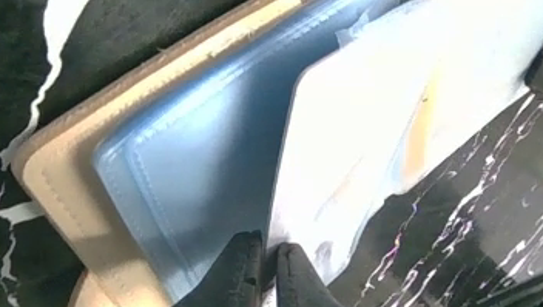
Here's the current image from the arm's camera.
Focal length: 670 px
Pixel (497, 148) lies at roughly 25.7 centimeters from the camera.
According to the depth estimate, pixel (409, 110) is 16.6 centimeters from the camera.
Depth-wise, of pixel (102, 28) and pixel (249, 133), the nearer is pixel (102, 28).
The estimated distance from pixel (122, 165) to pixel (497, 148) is 18.0 centimeters.
